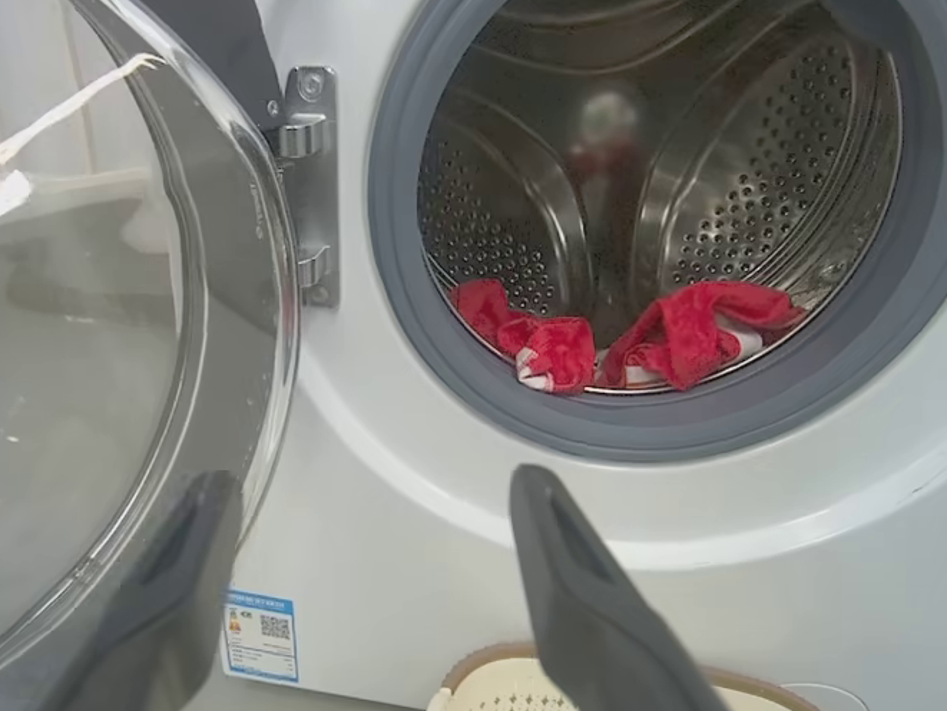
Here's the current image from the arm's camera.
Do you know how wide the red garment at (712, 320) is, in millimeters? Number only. 65
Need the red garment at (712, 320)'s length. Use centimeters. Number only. 13.9
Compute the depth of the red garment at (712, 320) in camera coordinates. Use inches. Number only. 19.5
